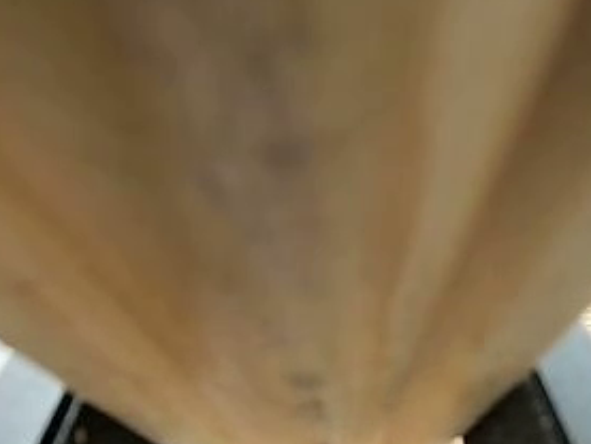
- the spot at column 22, row 419 camera depth: 6.7 cm
- spatial distance the spot at column 22, row 419 to the spot at column 58, row 144: 3.4 cm
- the spot at column 583, row 216 → the spot at column 28, row 370 length: 5.9 cm
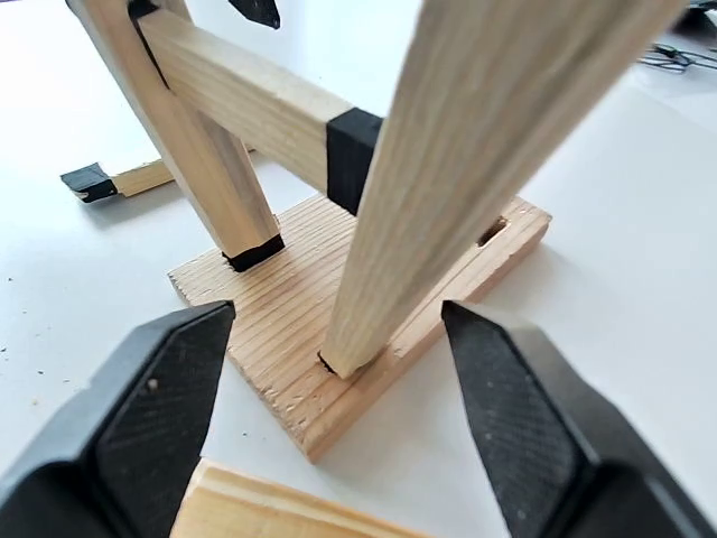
- the spot at column 186, row 305 camera depth: 21.0 cm
- spatial distance the spot at column 506, row 229 to the spot at column 235, row 256: 17.9 cm
- the spot at column 489, row 172 → the spot at column 186, row 305 length: 19.7 cm
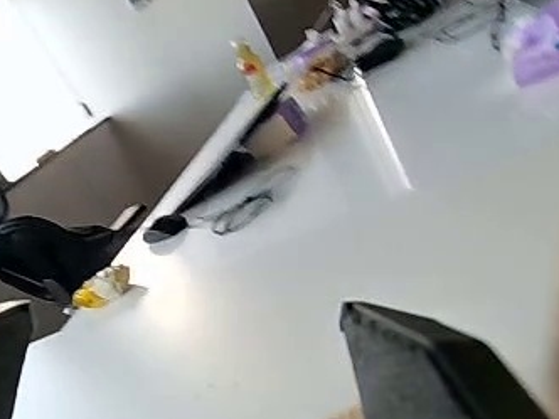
- the spot at column 347, row 63 camera depth: 121.4 cm
- spatial distance the spot at column 450, row 389 to the spot at column 347, row 63: 120.3 cm
- the spot at column 149, row 270 → the spot at column 276, row 140 length: 35.0 cm
